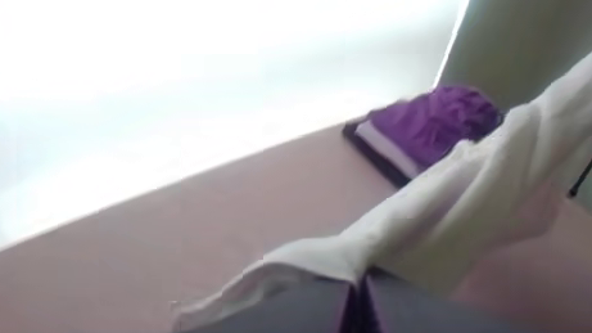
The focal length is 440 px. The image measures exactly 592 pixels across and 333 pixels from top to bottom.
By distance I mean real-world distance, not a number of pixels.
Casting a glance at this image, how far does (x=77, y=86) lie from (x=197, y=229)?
0.940 ft

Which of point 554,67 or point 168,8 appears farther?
point 554,67

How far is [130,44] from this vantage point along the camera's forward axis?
2.104 feet

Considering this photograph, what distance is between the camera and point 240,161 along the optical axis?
0.761 metres

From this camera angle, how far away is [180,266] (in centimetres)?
56.7

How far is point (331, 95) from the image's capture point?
41.14 inches

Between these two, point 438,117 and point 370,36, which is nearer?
point 438,117

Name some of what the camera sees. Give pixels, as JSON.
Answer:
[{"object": "cloth", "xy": [488, 179]}]

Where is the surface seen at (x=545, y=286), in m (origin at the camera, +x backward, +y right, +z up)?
(-0.633, 0.407, -0.202)

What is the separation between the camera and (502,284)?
627 millimetres

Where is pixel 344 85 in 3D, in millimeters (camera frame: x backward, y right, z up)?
(-1052, 116, 195)

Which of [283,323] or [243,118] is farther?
[243,118]

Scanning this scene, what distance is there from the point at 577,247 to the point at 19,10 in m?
1.015

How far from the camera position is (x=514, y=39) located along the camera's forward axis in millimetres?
1517

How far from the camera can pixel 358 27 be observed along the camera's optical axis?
96.2 centimetres

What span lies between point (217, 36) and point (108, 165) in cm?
29.5

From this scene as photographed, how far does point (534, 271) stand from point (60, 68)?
822mm

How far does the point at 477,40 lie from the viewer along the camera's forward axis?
1.326m
